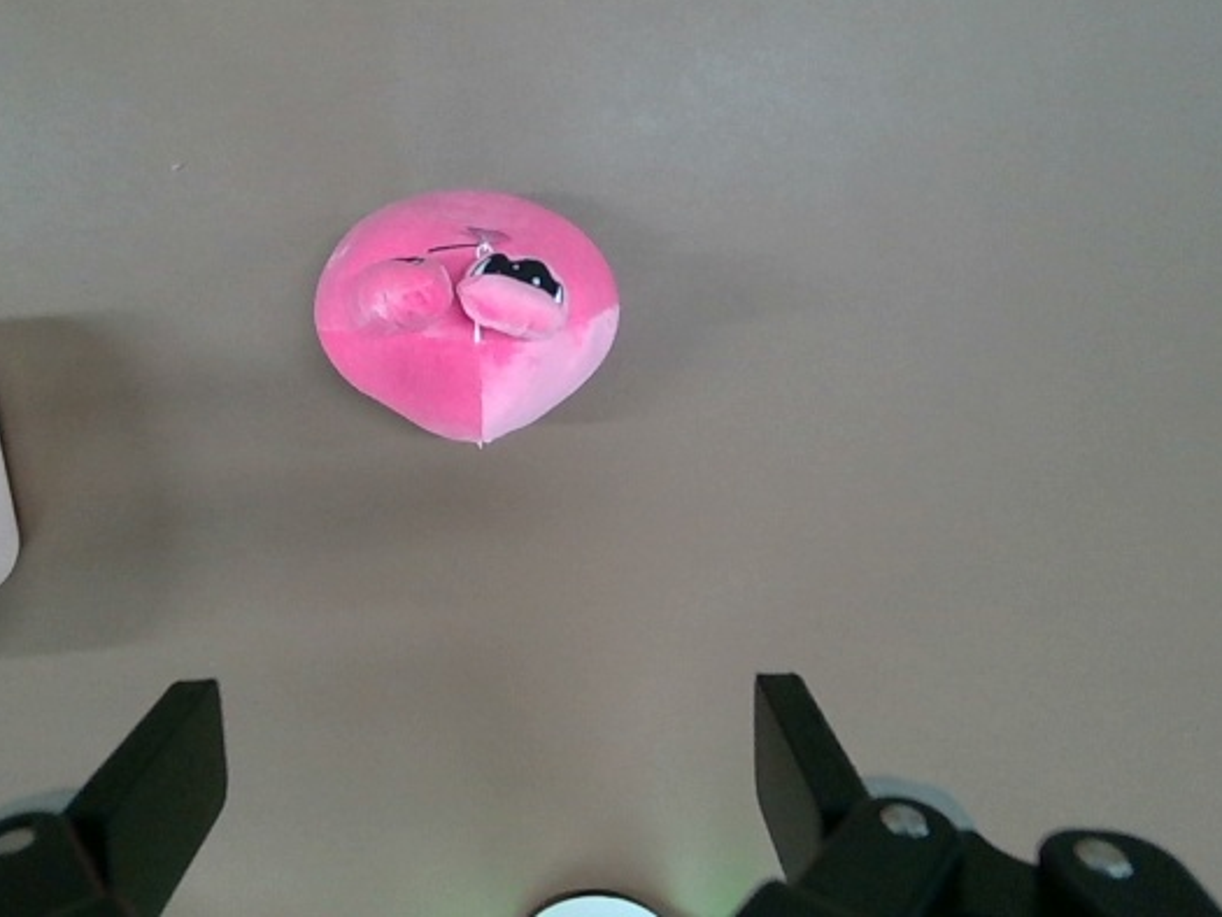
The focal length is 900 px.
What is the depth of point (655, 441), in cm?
65.4
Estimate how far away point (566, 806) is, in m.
0.709
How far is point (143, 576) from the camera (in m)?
0.680
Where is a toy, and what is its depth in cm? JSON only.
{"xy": [464, 310], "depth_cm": 47.1}
